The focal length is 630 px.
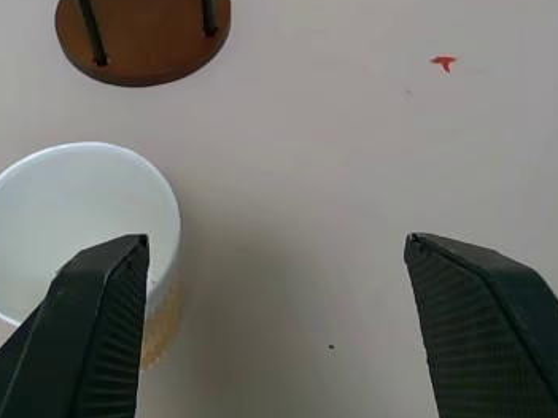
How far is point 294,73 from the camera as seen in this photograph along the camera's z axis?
1.172ft

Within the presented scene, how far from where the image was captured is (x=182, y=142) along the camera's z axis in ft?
1.088

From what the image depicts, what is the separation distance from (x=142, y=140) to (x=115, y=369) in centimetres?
26.8

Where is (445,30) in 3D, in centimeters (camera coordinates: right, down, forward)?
(9.6, -10.4, 37.6)

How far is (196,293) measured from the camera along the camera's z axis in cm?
28.8

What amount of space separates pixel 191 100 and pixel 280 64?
56mm

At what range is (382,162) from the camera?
32.8cm

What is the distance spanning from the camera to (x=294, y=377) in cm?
26.6

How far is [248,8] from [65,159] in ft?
0.641

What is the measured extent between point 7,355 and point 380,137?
287mm

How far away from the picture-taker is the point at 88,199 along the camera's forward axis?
239 millimetres

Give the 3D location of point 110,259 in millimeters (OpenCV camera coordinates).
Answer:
(-23, 7, 84)

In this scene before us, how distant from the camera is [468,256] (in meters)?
0.088

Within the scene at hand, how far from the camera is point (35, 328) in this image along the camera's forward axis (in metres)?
0.069

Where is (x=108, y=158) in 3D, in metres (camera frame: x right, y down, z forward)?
(-0.064, -0.019, 0.230)

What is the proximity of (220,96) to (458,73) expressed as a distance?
133 millimetres

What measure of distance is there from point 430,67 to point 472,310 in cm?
30.1

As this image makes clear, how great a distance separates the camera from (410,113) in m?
0.345
